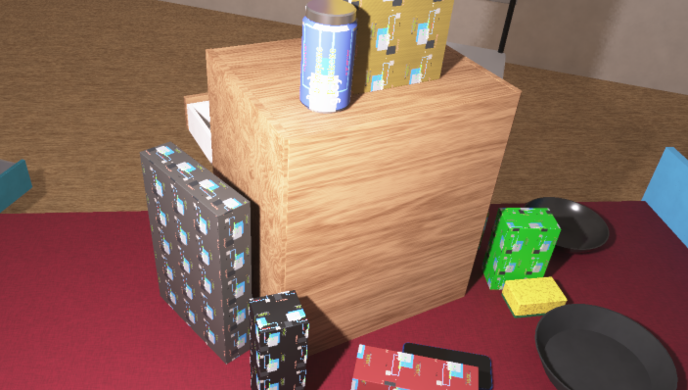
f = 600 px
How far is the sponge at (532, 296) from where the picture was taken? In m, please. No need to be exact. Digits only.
1.15
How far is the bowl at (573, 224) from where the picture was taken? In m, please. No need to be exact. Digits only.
1.40
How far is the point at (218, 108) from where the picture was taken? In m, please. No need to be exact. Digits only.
0.98
